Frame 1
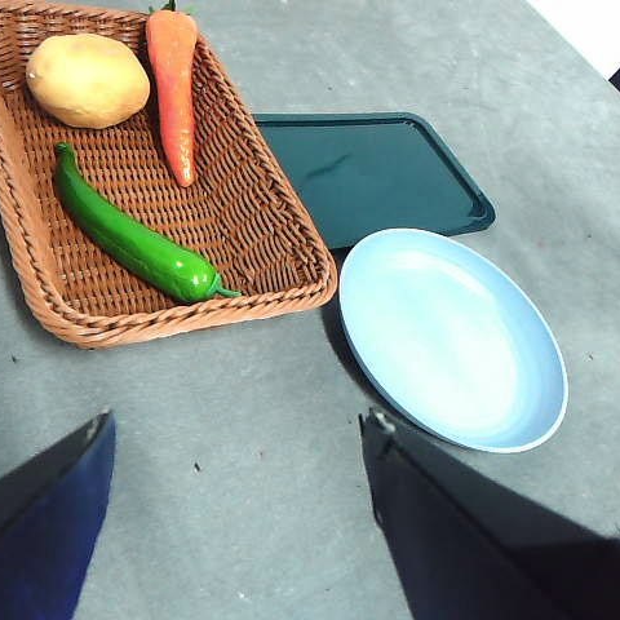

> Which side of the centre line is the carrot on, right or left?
left
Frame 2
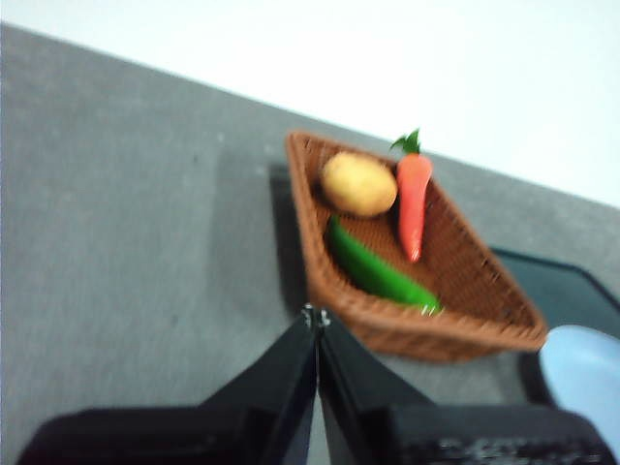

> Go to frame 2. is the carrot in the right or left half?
right
